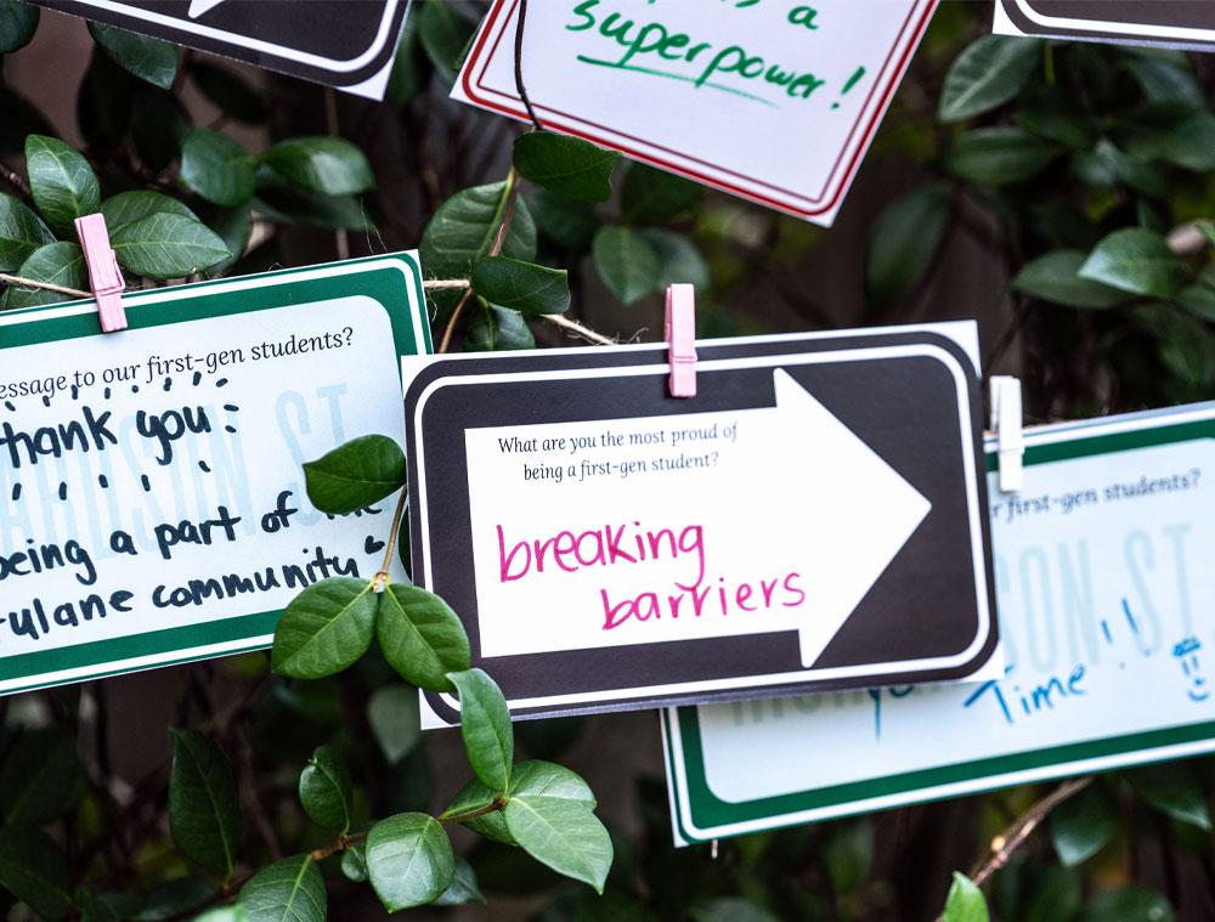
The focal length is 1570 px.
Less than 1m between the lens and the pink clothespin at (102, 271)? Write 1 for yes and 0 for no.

1

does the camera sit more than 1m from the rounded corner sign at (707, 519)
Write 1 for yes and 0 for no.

0

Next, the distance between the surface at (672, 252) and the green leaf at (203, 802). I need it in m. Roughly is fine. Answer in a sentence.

The direct distance between the surface at (672, 252) and the green leaf at (203, 802) works out to 0.27m.

